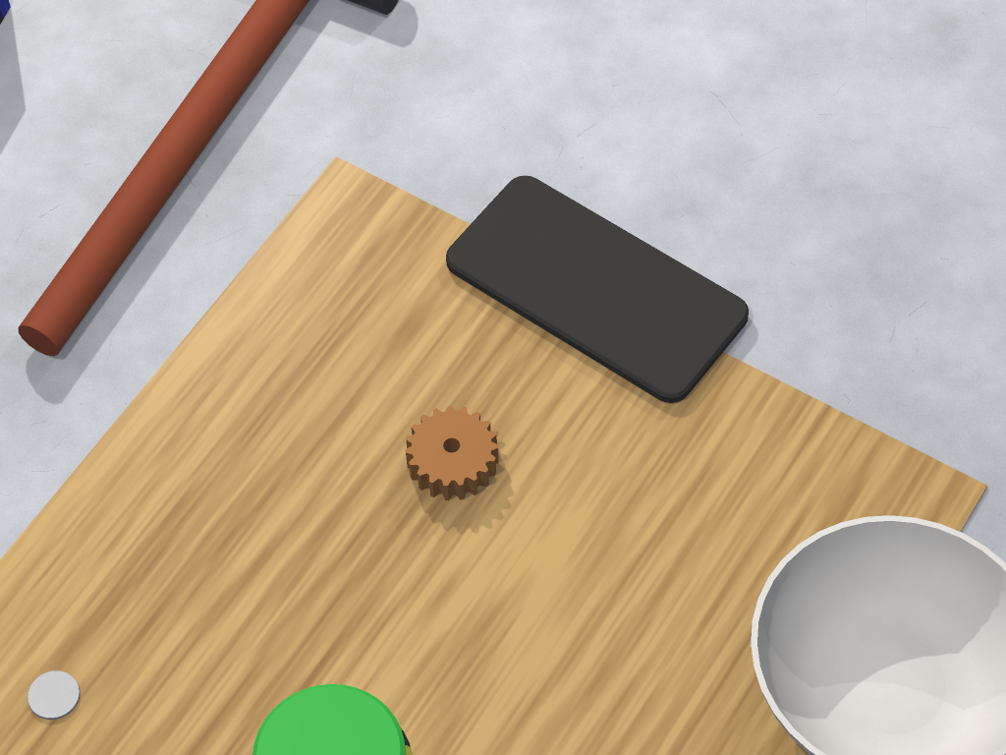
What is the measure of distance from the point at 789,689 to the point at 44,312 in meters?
0.434

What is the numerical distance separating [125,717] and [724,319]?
373mm

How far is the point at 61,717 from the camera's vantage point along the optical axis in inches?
43.78

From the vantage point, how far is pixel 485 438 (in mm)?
1173

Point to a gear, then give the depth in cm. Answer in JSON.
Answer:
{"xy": [452, 452], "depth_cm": 116.9}

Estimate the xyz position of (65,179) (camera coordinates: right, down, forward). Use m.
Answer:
(-0.245, -0.111, 1.288)

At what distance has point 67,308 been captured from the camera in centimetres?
121.4

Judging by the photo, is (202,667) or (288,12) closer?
(202,667)

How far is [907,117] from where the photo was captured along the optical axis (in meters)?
1.299

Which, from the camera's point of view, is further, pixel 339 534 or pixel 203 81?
pixel 203 81

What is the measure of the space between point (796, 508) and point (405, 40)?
0.374 meters

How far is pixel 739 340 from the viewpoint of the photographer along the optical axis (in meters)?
1.222

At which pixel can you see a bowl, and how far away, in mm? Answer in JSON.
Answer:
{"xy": [886, 641], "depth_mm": 1121}

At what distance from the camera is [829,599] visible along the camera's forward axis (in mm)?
1125

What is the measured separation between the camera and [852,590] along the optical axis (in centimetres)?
112.8

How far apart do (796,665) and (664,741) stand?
0.074m

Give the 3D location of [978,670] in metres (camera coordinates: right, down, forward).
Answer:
(0.229, 0.141, 1.108)

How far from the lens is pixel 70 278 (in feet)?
4.005
